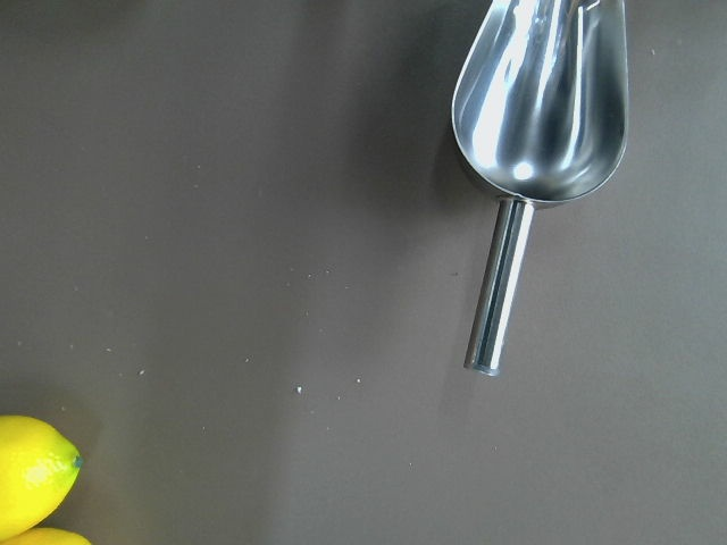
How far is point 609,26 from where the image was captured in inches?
11.92

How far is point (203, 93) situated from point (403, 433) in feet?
0.805

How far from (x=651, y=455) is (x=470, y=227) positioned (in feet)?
0.613

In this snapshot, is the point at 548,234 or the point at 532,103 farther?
the point at 548,234

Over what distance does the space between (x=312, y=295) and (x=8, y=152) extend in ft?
0.678

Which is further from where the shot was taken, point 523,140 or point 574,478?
point 574,478

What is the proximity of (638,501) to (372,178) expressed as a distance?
268 millimetres

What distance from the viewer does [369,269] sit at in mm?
328

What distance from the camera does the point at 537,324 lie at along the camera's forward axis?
0.331 m

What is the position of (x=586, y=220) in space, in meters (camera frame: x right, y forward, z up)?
(0.139, 0.330, 0.032)

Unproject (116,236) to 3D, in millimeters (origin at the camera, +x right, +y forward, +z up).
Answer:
(-154, 325, 21)

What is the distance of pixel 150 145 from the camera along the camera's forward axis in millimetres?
323

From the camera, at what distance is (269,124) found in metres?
0.324

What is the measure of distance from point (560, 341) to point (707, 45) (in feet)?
0.678

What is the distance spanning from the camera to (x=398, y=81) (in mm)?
325

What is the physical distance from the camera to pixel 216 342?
0.328m

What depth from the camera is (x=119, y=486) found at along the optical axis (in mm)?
330

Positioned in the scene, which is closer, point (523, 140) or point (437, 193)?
point (523, 140)

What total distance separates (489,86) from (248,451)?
0.264m

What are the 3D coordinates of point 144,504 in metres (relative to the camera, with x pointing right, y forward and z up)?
(-0.139, 0.330, -0.147)

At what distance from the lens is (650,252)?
33.1 centimetres
